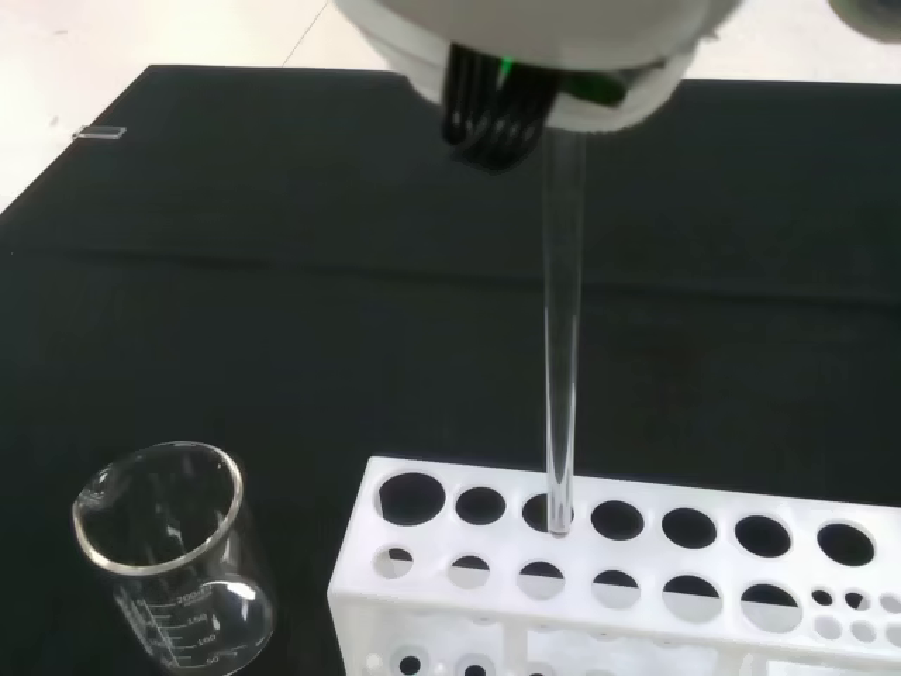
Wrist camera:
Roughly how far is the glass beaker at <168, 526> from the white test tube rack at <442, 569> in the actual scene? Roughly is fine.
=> 14 cm.
